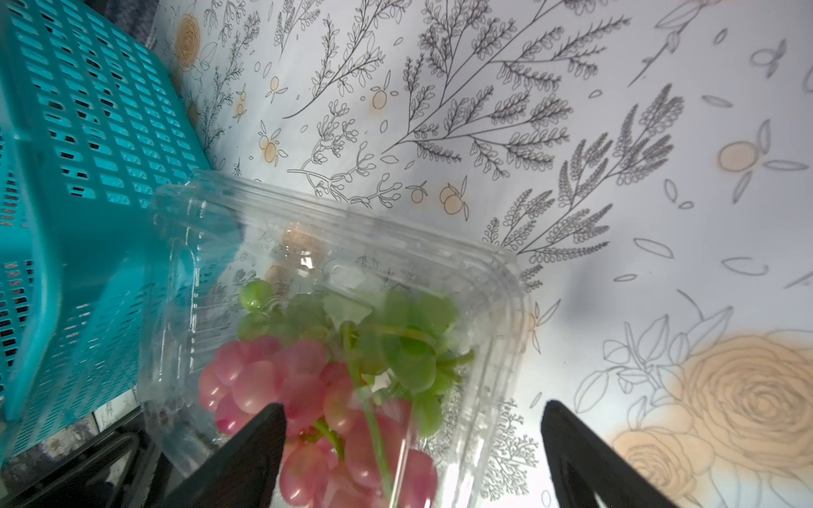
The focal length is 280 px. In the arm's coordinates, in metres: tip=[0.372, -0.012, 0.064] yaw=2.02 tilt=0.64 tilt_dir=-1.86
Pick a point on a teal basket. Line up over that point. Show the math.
Teal basket: pixel (100, 140)
Spot straight below the gripper: (464, 359)
Offset right in the image ≈ -0.186 m
Offset up in the image ≈ 0.106 m
Image right, in the arm's axes = (cos(yaw), sin(yaw)) = (cos(2.02), sin(2.02)) = (-0.434, 0.901)
Image up, in the arm's axes = (-sin(yaw), cos(yaw)) = (-0.901, -0.434)
Move = offset right × image right + offset up × image up = -0.186 × (-0.434, 0.901) + 0.106 × (-0.901, -0.434) = (-0.015, -0.214) m
Goal = tip + move = (0.372, -0.012) + (-0.015, -0.214) = (0.357, -0.226) m
Distance to move = √((-0.015)² + (-0.214)²) = 0.215 m
Already lined up (within 0.02 m)? 0.215 ≥ 0.02, so no
